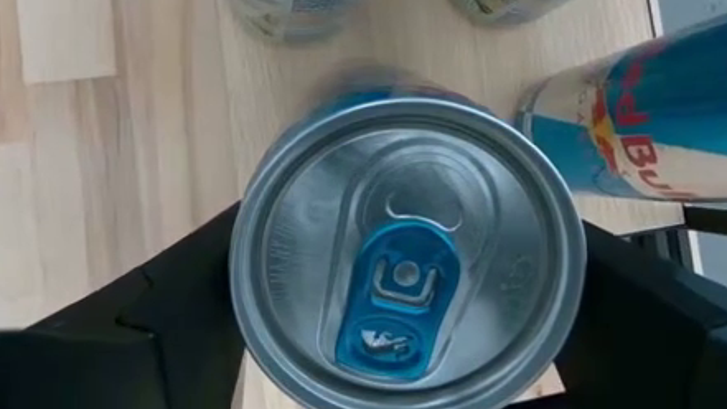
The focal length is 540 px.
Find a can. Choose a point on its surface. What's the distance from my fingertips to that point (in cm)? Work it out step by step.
Where the fingertips would meet: at (395, 218), depth: about 10.9 cm
Can: at (406, 258), depth: about 7.5 cm
Ahead = object depth - fingertip depth = 7.5 - 10.9 = -3.4 cm
Right of the fingertips: about -0.2 cm
Down from the fingertips: about 0.0 cm
Total distance = sqrt(ahead^2 + right^2 + down^2) = sqrt((-3.4)^2 + (-0.2)^2 + 0.0^2) = 3.4 cm
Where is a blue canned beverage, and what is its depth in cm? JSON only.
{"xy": [721, 116], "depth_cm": 12.1}
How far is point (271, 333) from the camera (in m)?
0.076
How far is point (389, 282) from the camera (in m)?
0.075
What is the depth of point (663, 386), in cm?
6.4
